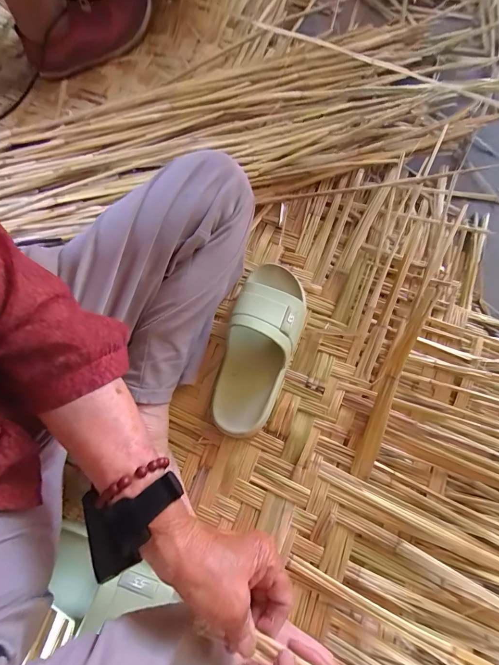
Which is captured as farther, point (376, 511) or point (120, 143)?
point (120, 143)

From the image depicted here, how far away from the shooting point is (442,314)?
0.450 metres

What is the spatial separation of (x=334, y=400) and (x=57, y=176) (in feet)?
1.777

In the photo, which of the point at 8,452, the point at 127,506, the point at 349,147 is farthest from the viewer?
the point at 349,147

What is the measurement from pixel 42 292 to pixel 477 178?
0.639 metres

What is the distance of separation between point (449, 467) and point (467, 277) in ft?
0.913

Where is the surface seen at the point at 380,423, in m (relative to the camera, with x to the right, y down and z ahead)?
(0.162, 0.112, 0.390)

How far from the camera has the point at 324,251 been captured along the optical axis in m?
0.501

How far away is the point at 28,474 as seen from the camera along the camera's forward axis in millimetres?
270

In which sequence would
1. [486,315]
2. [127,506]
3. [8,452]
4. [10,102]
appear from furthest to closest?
[10,102]
[486,315]
[127,506]
[8,452]

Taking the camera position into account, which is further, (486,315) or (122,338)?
(486,315)

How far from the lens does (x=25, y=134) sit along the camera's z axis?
21.36 inches

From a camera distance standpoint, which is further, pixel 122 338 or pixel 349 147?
pixel 349 147

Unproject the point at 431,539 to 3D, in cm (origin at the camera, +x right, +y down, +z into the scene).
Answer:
(21.0, 23.9, 35.6)

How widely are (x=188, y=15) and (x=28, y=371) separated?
28.84 inches

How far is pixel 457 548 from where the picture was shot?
0.351 meters

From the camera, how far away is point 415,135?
51.5 centimetres

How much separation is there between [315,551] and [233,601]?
0.205 metres

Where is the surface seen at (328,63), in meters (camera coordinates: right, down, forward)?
(0.134, -0.447, 0.569)

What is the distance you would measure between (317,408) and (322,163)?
37.0 cm

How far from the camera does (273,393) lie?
40.2 centimetres

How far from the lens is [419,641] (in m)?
0.330

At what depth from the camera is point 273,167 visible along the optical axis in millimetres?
521
